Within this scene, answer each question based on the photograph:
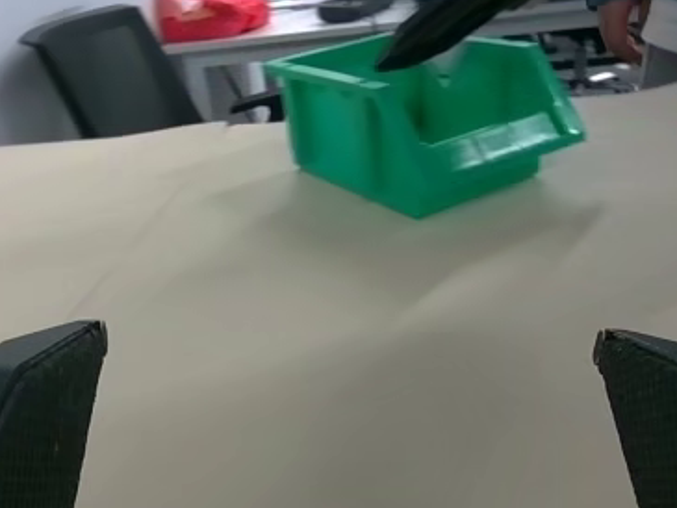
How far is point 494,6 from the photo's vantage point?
14.37 inches

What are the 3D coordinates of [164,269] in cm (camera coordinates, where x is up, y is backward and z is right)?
(-0.9, -42.6, -10.2)

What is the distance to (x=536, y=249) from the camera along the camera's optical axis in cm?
39.4

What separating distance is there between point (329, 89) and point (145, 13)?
0.889m

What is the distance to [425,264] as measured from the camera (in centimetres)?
39.2

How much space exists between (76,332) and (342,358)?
0.749 ft

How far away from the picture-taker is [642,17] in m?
0.956

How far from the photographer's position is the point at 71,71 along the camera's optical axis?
1.003 meters

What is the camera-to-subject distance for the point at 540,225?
0.425 metres

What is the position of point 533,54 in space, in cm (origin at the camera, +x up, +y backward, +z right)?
(13.2, -50.2, 12.9)

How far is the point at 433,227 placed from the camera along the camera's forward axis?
17.28 inches

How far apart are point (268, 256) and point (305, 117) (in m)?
0.151

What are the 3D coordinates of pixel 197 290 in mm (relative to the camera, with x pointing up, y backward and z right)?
(-20, -394, -77)

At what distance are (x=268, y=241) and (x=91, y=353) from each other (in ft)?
1.160

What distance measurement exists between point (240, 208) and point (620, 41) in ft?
2.180

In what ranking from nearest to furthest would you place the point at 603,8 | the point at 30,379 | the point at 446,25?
the point at 30,379, the point at 446,25, the point at 603,8

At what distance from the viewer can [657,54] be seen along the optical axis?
941mm

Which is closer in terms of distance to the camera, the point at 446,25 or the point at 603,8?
the point at 446,25

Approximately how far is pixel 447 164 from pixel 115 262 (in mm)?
209

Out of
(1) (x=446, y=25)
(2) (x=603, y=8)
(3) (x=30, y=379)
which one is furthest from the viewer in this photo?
(2) (x=603, y=8)

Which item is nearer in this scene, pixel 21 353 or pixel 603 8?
pixel 21 353

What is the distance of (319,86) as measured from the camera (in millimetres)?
503

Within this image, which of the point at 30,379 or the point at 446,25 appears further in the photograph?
the point at 446,25
